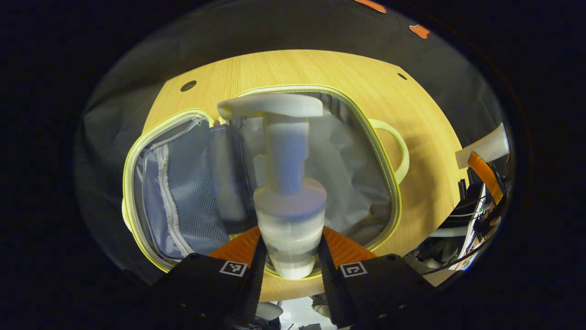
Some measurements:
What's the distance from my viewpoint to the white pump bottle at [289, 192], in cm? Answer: Approximately 8.2cm.
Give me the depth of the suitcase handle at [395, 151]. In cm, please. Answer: Approximately 24.1cm.
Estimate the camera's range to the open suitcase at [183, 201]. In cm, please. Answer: Approximately 18.2cm.
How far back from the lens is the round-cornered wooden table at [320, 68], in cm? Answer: Approximately 30.5cm.
